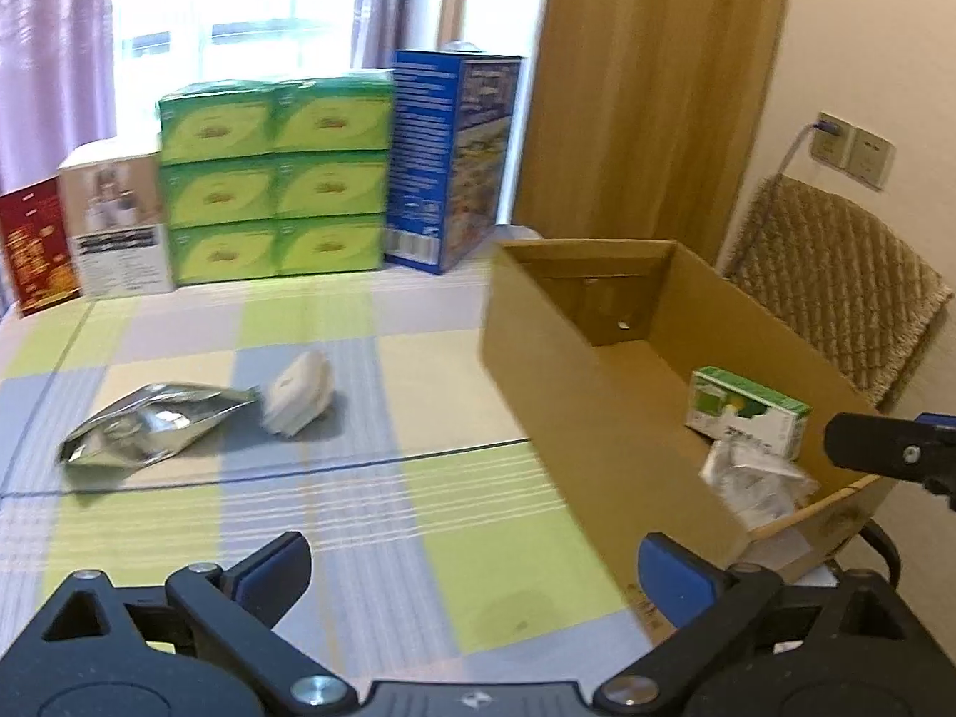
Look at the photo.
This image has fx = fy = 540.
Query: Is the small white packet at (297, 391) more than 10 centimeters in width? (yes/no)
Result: No
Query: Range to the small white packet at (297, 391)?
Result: Roughly 39.4 centimeters
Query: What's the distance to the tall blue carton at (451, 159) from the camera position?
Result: Roughly 56.6 centimeters
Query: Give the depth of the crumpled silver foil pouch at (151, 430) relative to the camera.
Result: Roughly 36.6 centimeters
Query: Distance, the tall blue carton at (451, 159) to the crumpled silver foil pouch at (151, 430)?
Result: Roughly 42.9 centimeters
